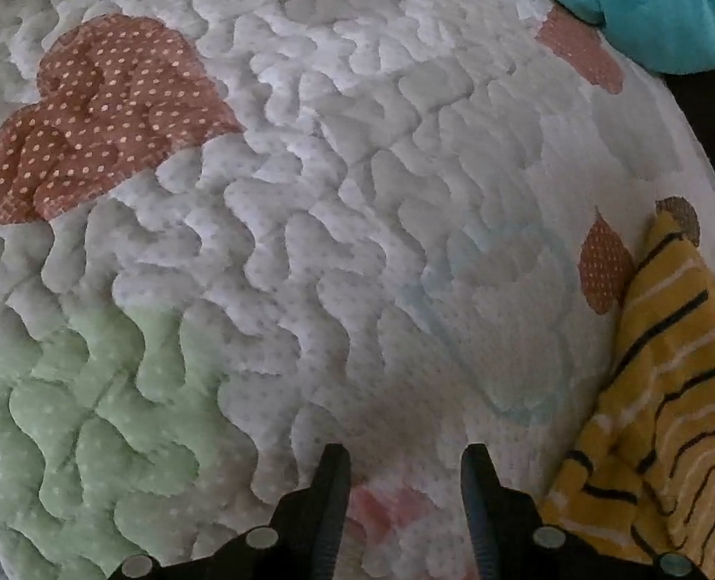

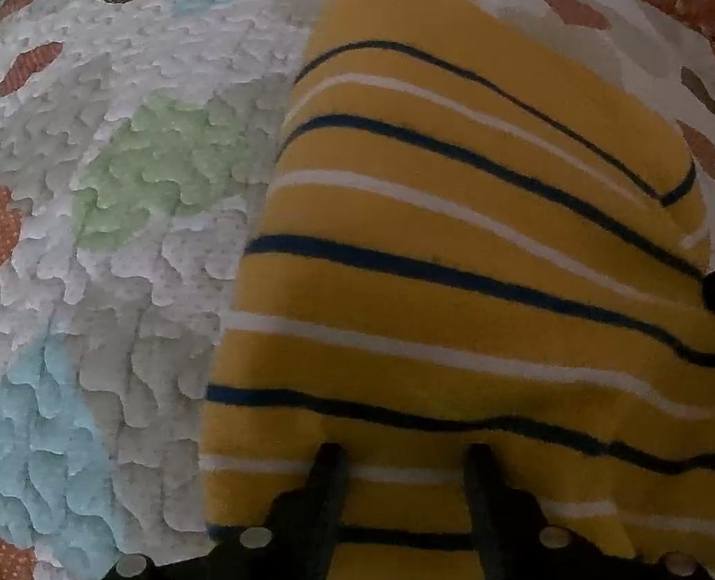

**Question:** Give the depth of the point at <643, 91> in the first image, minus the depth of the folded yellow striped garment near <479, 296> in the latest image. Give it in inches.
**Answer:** 6.6 in.

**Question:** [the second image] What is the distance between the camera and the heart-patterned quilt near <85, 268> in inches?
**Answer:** Roughly 6.2 in.

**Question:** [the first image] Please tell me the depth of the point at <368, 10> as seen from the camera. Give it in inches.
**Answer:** Roughly 6.9 in.

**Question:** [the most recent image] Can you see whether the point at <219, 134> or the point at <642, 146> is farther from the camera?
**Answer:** The point at <219, 134>.

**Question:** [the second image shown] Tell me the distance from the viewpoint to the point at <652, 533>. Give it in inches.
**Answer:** Roughly 4.0 in.

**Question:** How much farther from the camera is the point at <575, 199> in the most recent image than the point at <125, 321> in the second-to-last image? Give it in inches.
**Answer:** 0.8 in.

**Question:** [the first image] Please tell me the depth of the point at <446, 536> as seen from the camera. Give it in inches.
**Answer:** Roughly 5.2 in.

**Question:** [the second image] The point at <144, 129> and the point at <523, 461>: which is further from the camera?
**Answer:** The point at <144, 129>.

